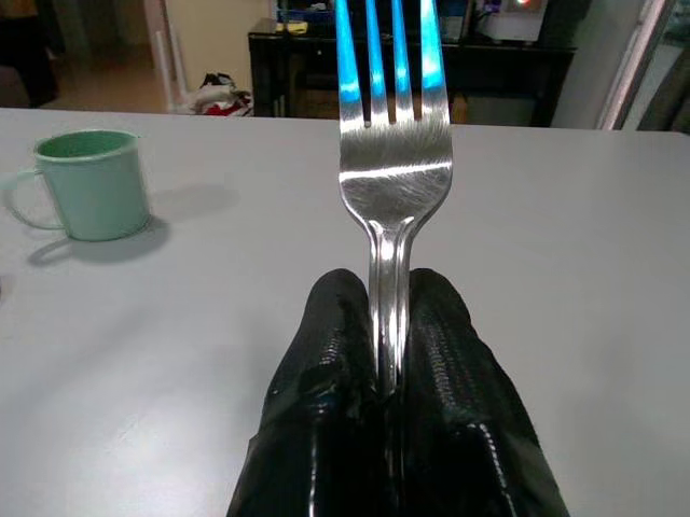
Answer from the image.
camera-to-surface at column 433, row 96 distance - 11 cm.
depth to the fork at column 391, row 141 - 11 cm.
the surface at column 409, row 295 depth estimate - 9 cm.
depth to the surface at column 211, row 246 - 38 cm.
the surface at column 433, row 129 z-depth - 11 cm.
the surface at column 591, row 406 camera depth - 25 cm.
